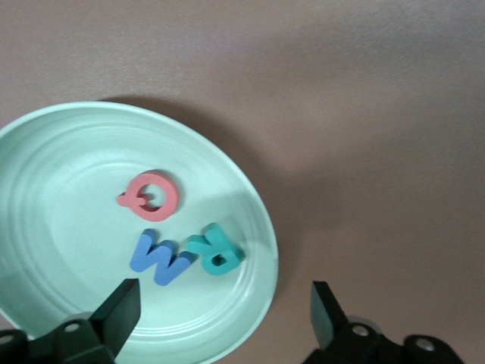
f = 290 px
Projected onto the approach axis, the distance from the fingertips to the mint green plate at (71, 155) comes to 26 millimeters.
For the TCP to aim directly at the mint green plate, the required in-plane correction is 99 millimeters to the left and 79 millimeters up.
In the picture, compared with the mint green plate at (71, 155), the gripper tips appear lower.
